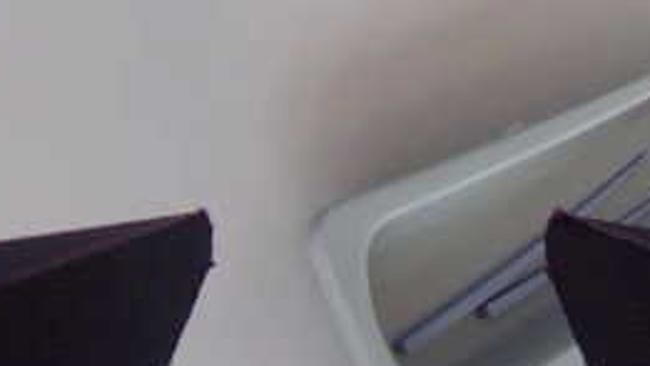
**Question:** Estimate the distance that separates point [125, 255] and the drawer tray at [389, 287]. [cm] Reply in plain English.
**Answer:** The actual distance between point [125, 255] and the drawer tray at [389, 287] is close to 15.2 cm.

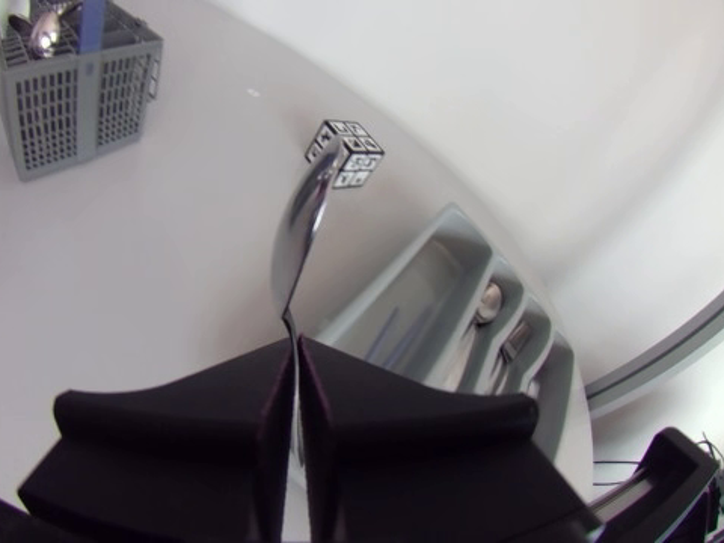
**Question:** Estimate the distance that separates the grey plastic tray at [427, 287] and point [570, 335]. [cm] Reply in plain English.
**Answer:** The actual distance between the grey plastic tray at [427, 287] and point [570, 335] is close to 56.9 cm.

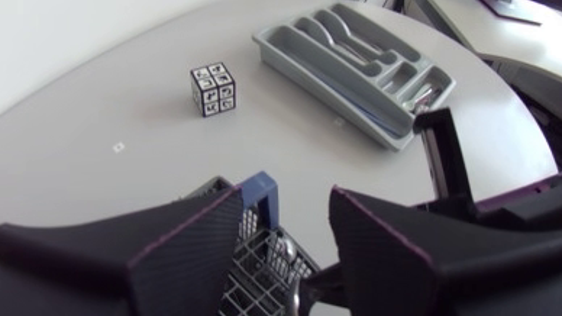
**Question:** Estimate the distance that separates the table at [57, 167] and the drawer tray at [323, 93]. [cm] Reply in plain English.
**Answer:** The actual distance between the table at [57, 167] and the drawer tray at [323, 93] is close to 47.4 cm.

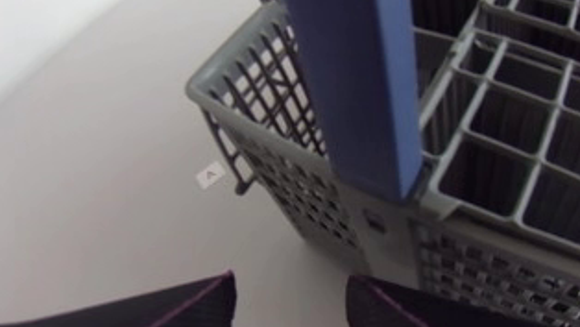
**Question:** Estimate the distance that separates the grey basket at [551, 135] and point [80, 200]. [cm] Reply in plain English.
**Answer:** The actual distance between the grey basket at [551, 135] and point [80, 200] is close to 31.8 cm.

